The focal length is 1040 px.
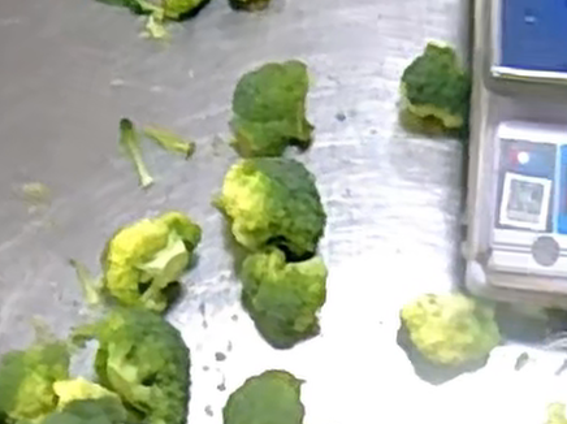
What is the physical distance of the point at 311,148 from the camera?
2.099 ft

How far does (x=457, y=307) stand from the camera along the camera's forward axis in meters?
0.546

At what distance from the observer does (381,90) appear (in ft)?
2.179

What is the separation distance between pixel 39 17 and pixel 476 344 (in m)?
0.359

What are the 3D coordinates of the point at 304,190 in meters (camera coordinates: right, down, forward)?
(0.012, -0.012, 0.571)

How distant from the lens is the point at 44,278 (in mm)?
598

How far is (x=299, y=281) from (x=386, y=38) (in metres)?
0.218

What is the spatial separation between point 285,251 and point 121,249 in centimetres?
9.1

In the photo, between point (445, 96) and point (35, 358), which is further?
point (445, 96)

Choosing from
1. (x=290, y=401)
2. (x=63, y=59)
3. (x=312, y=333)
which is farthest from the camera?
(x=63, y=59)

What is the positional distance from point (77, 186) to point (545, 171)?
0.273m

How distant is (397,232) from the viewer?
2.002ft

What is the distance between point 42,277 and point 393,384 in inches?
8.17

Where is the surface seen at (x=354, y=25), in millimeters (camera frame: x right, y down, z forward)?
(48, -126, 699)

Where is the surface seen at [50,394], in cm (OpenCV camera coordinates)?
(-11.6, 9.1, 52.3)

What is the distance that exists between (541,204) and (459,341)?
84 millimetres

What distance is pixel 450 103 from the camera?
625mm

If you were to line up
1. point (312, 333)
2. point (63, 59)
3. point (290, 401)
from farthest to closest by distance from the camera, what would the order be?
point (63, 59), point (312, 333), point (290, 401)

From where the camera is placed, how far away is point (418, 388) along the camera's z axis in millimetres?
565

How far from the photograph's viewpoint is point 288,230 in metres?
0.566

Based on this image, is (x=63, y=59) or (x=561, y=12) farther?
(x=63, y=59)

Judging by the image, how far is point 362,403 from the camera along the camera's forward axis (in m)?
0.560
